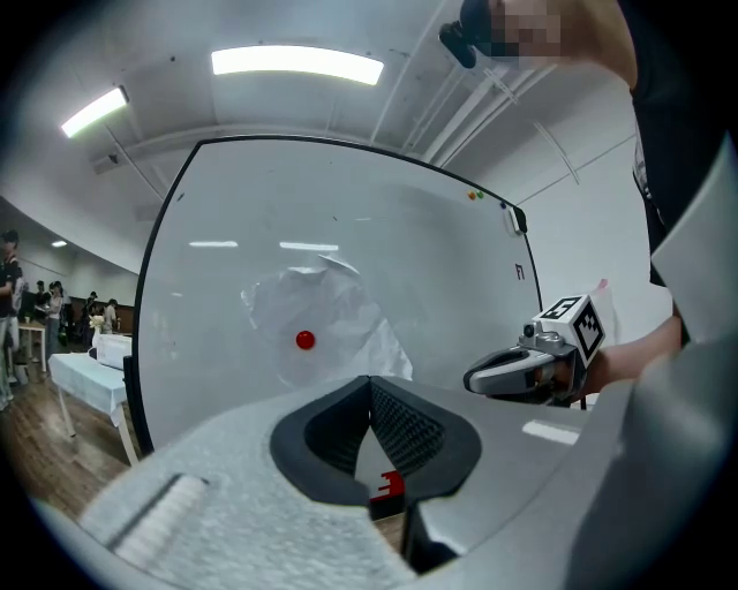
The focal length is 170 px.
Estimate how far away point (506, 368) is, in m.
0.152
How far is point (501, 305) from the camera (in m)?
0.436
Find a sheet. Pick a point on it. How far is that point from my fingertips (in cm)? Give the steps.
Where the fingertips would meet: pixel (380, 372), depth ≈ 11.0 cm
Sheet: pixel (329, 317), depth ≈ 29.8 cm
Ahead = object depth − fingertip depth = 29.8 − 11.0 = 18.8 cm
Right of the fingertips ≈ -7.7 cm
Down from the fingertips ≈ -1.0 cm
Total distance = √(ahead² + right² + down²) = √(18.8² + (-7.7)² + (-1.0)²) = 20.3 cm
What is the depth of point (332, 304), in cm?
30.2
